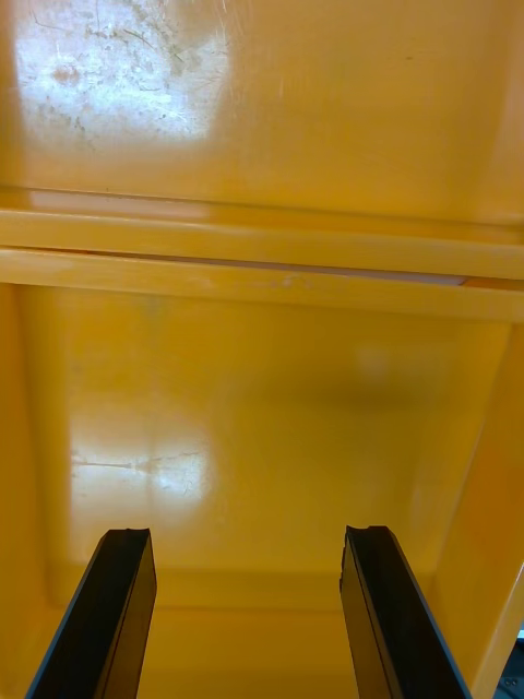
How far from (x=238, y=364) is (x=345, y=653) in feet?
0.813

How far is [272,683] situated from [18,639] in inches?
7.25

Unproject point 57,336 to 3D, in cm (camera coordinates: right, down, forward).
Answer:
(-11.7, -0.1, 25.8)

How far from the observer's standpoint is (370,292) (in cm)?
18.9

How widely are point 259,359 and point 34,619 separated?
0.834 ft

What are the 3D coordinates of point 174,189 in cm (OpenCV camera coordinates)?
(-4.2, -8.1, 23.1)

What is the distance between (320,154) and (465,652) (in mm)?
347

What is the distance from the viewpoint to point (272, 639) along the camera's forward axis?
1.085ft

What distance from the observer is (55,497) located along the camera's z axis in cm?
29.8

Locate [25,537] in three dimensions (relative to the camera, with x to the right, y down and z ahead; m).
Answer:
(-0.153, 0.135, 0.288)

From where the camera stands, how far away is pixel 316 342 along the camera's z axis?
0.265 m

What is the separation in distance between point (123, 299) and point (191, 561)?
0.676 feet

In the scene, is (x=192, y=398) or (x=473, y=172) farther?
(x=192, y=398)

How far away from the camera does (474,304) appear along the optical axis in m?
0.193

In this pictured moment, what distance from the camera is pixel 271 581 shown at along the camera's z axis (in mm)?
332

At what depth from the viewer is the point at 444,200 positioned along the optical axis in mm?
238

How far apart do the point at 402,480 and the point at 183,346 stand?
18.1 cm

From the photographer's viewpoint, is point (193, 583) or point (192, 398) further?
point (193, 583)

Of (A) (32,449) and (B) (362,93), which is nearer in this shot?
(B) (362,93)

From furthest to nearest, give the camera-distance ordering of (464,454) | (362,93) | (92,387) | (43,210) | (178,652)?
(178,652), (464,454), (92,387), (362,93), (43,210)

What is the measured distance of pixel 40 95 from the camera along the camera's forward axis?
0.214 meters

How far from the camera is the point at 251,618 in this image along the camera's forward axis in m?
0.336

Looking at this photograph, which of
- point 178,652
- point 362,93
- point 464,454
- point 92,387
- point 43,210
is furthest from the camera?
point 178,652
